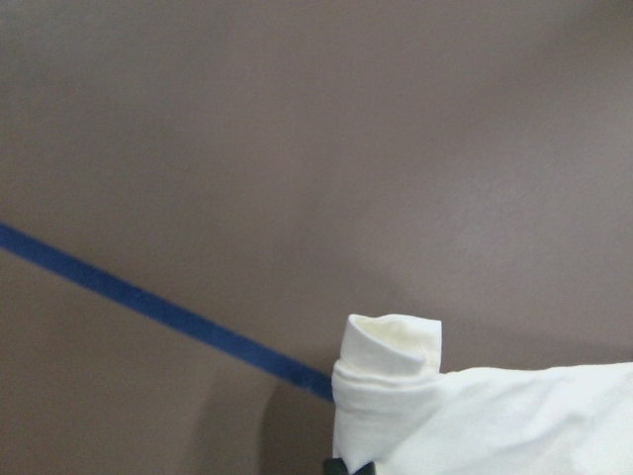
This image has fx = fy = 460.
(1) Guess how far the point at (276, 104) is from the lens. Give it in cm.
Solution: 24.2
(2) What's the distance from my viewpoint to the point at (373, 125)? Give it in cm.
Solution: 24.9
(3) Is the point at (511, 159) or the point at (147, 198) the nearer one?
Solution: point at (147, 198)
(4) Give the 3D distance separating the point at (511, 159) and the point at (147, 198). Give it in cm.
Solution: 19.5
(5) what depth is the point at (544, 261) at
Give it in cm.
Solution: 24.6
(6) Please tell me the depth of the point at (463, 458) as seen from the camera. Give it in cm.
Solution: 18.7
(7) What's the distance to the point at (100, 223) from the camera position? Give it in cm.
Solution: 21.4
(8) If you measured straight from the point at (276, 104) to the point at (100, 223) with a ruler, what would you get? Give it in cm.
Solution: 10.6
